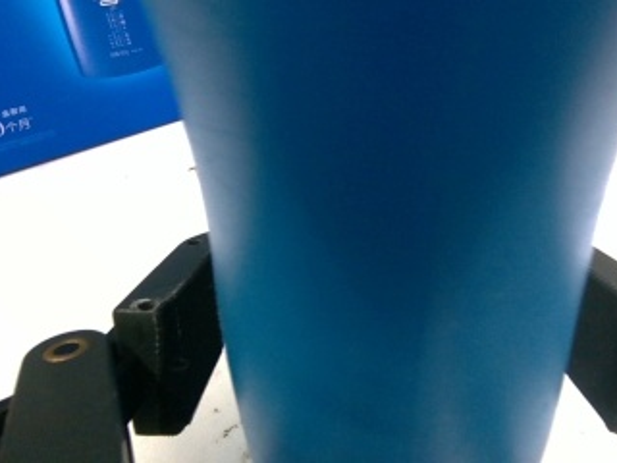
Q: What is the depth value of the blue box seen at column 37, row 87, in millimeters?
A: The distance between the lens and the blue box seen at column 37, row 87 is 287mm.
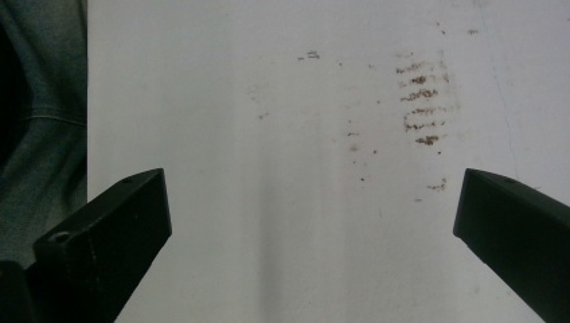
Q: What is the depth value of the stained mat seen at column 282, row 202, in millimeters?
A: The distance between the lens and the stained mat seen at column 282, row 202 is 199mm.
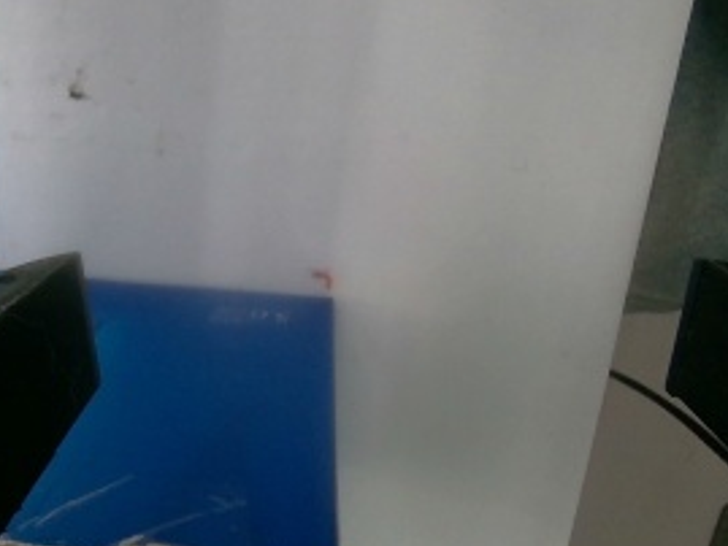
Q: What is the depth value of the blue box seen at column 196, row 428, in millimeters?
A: The distance between the lens and the blue box seen at column 196, row 428 is 172mm.
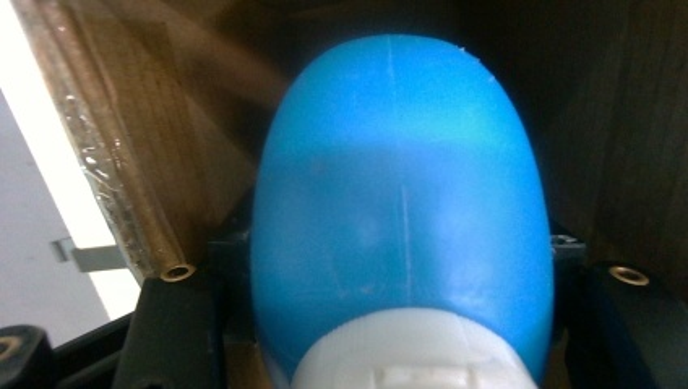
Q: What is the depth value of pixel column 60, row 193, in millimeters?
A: The distance between the lens and pixel column 60, row 193 is 264mm.
